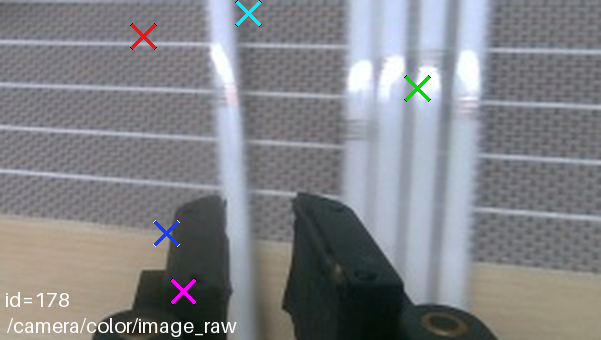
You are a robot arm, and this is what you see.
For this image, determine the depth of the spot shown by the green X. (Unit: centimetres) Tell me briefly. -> Approximately 13.5 cm.
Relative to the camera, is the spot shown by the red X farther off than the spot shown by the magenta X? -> Yes
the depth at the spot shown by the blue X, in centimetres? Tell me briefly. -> 14.2 cm from the camera.
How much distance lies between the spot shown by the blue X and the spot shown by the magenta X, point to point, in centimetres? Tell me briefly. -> ~7.5 cm
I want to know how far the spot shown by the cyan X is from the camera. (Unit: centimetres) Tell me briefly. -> 14.7 cm, roughly.
